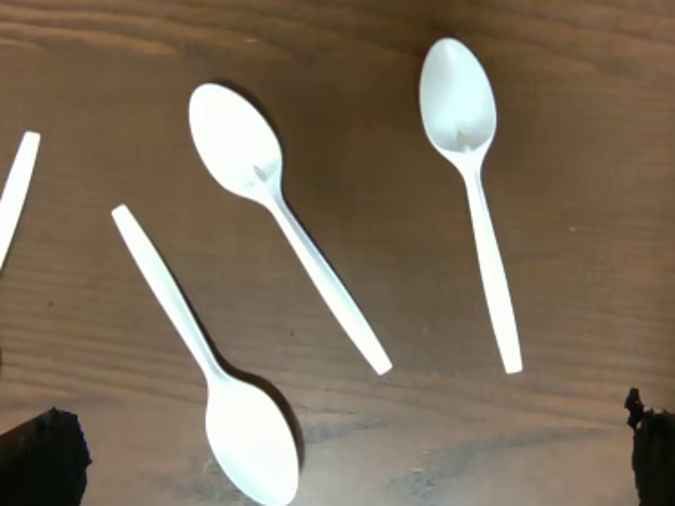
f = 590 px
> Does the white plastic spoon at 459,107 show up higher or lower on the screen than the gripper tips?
higher
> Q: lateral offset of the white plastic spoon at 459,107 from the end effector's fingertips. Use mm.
53 millimetres right
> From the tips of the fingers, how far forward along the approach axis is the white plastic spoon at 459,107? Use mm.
223 millimetres
